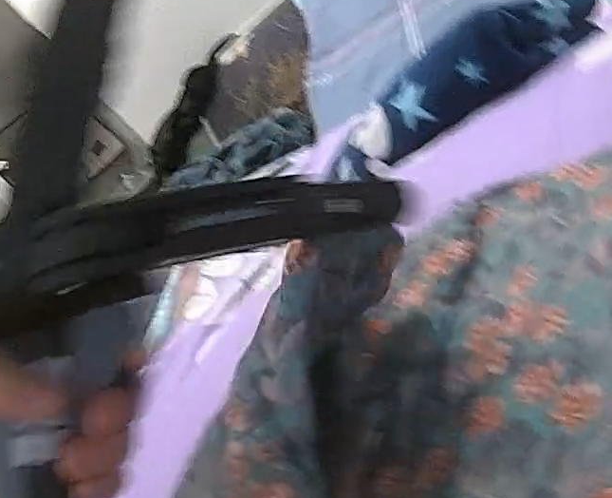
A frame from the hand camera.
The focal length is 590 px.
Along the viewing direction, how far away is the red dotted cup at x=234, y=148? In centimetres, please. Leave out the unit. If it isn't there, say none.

none

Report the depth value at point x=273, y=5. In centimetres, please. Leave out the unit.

143.3

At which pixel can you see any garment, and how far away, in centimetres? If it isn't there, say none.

x=548, y=363, 19.1 centimetres

